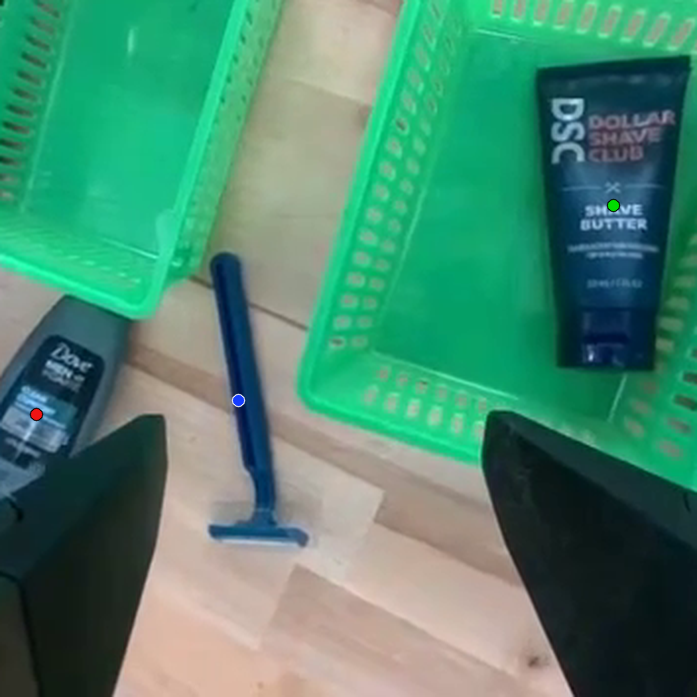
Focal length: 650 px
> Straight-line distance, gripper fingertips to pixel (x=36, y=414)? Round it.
7 inches
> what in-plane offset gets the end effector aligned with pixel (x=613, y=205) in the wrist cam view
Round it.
4 inches right; 1 inch up
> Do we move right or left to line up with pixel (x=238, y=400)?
left
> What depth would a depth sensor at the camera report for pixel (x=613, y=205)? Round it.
8 inches
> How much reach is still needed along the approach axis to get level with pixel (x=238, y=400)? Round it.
5 inches
